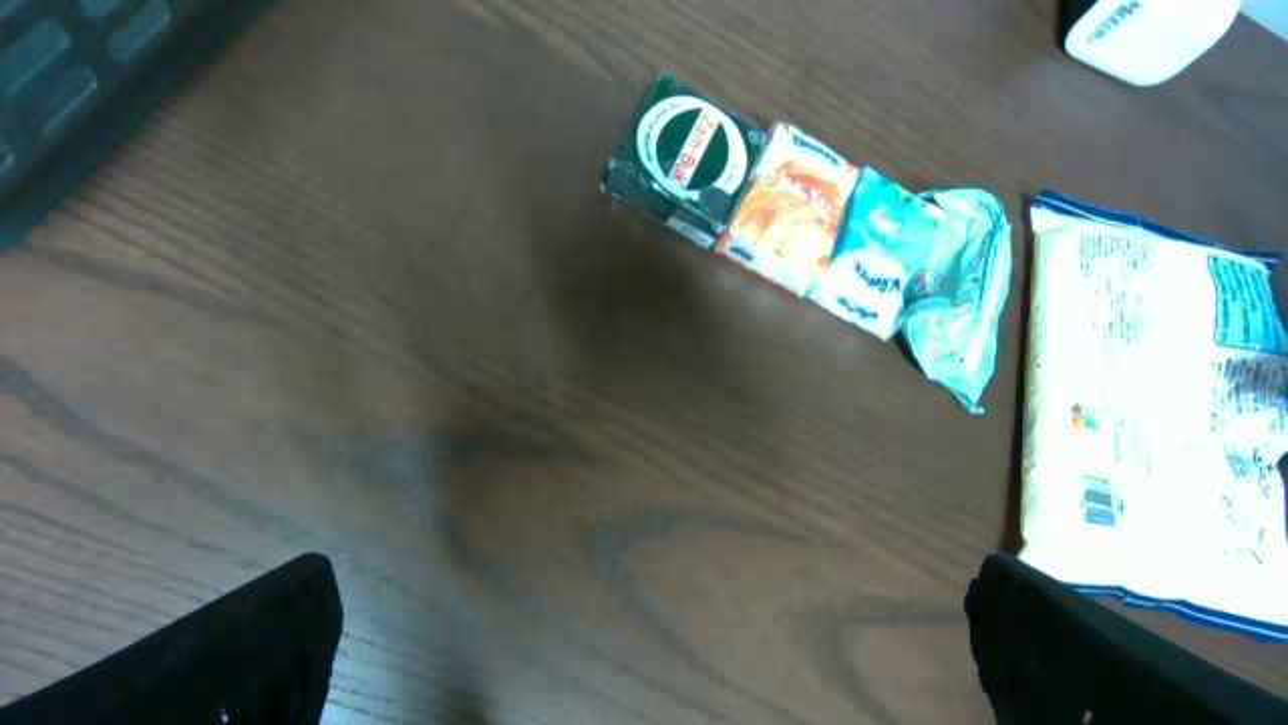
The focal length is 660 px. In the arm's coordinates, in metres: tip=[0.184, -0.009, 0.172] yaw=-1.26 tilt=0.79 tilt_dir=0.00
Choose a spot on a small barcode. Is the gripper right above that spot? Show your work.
Small barcode: pixel (1097, 492)
Spot straight below the gripper: (511, 568)
Offset right in the image ≈ 0.302 m
Offset up in the image ≈ 0.037 m
Image right, in the arm's axes = (cos(yaw), sin(yaw)) = (cos(-1.26), sin(-1.26)) = (0.306, -0.952)
Image up, in the arm's axes = (-sin(yaw), cos(yaw)) = (0.952, 0.306)
Move = offset right · image right + offset up · image up = 0.302 · (0.306, -0.952) + 0.037 · (0.952, 0.306) = (0.128, -0.276) m
Goal = tip + move = (0.184, -0.009) + (0.128, -0.276) = (0.312, -0.285) m
Length of the move = √(0.128² + (-0.276)²) = 0.304 m
Lined up (within 0.02 m)? 0.304 ≥ 0.02, so no
